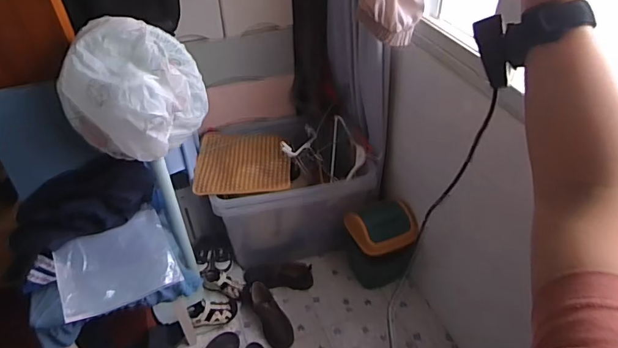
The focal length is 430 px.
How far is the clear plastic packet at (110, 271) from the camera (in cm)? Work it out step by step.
Edges: (57, 288), (173, 237)
Real size ≈ 40.8 cm
Apparent size = sqrt((173 - 57)^2 + (288 - 237)^2) = 127 px
Depth = focal length * real size / apparent size = 430 * 40.8 / 127 = 138.1 cm
